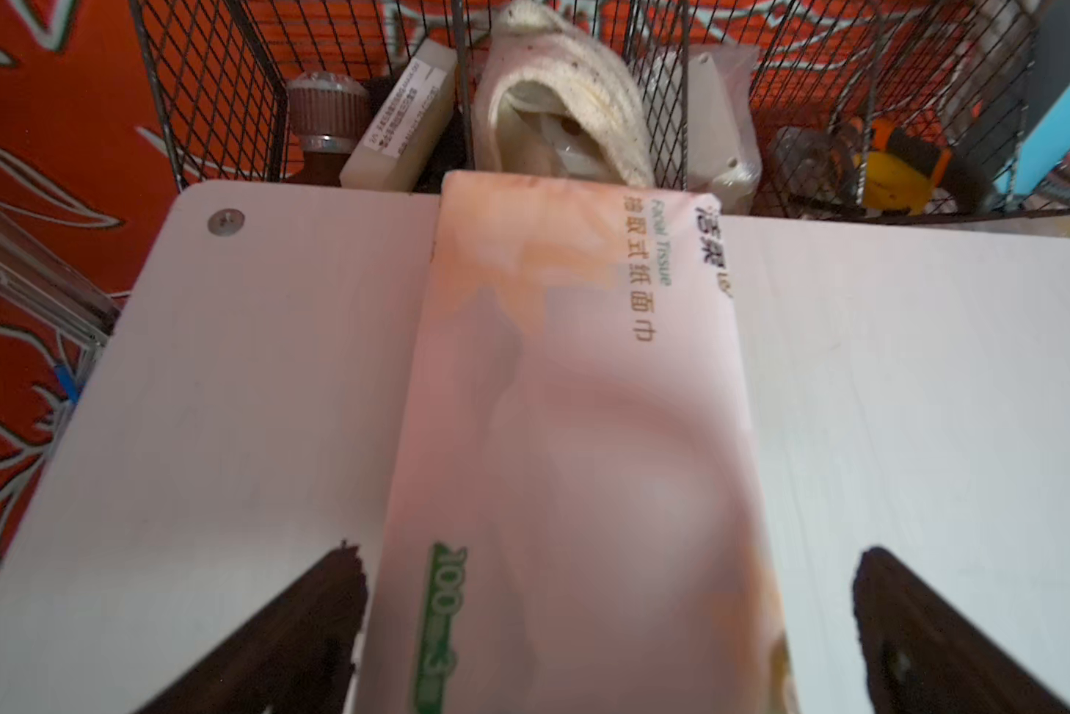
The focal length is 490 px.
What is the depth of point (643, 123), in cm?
27.8
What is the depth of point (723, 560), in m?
0.107
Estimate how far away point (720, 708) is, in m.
0.093
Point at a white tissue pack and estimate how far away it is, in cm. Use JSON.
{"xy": [577, 609], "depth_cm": 9.6}
